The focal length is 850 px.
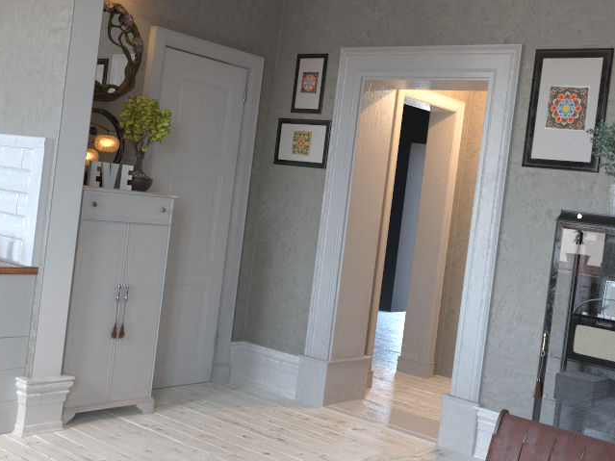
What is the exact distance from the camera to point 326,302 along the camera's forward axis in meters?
5.71

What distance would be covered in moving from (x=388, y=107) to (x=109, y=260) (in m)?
2.22

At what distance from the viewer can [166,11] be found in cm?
535

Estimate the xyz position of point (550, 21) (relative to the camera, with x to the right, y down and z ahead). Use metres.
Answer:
(1.38, -1.19, 4.76)

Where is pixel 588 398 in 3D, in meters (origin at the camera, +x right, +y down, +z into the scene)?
(1.30, 0.78, 3.88)

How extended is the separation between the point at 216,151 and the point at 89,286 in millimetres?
1494

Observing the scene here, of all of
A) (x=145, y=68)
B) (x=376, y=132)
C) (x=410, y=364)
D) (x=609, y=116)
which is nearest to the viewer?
(x=609, y=116)

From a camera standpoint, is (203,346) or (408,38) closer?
(408,38)

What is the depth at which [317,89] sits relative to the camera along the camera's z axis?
5.87m

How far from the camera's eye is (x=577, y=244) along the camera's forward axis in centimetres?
395

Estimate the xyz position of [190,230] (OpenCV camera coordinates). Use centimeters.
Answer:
(-78, 0, 569)

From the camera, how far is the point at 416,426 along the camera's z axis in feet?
17.7

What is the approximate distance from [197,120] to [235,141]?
374mm

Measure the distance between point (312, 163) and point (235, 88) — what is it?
0.73 m

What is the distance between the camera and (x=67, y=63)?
4.37 m

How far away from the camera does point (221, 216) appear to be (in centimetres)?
590

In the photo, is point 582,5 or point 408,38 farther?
point 408,38

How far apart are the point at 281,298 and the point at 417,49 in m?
1.96

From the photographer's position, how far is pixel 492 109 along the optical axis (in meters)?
4.95

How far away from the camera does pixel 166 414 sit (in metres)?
5.11

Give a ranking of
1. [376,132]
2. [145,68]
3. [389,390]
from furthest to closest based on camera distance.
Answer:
1. [389,390]
2. [376,132]
3. [145,68]

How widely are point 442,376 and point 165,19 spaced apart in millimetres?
3728

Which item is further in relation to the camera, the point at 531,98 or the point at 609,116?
the point at 531,98
